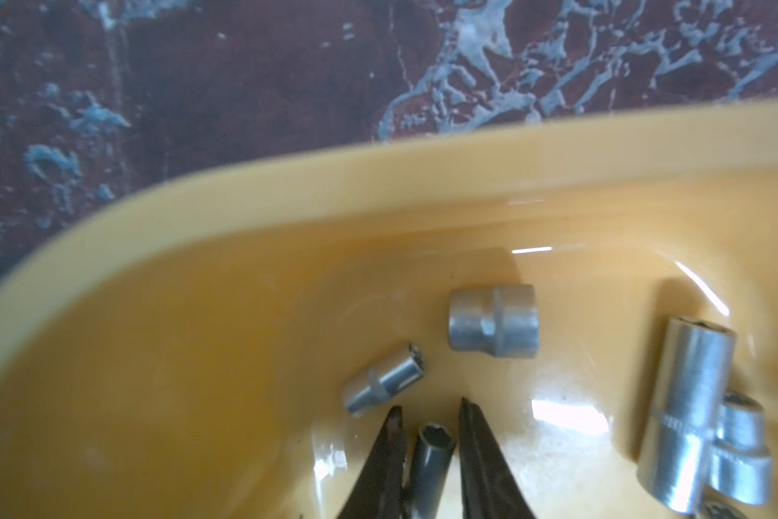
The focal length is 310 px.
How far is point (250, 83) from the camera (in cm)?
9.2
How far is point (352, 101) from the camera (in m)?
0.09
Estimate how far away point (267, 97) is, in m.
0.09
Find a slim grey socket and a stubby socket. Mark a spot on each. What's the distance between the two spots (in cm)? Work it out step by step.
Slim grey socket: at (429, 464), depth ~ 8.6 cm
Stubby socket: at (494, 321), depth ~ 8.1 cm
Gap across the image ~ 4.2 cm
Depth gap = 8.6 - 8.1 = 0.5 cm
Straight-line distance = sqrt(gap across the image**2 + depth gap**2) = sqrt(4.2**2 + 0.5**2) = 4.2 cm
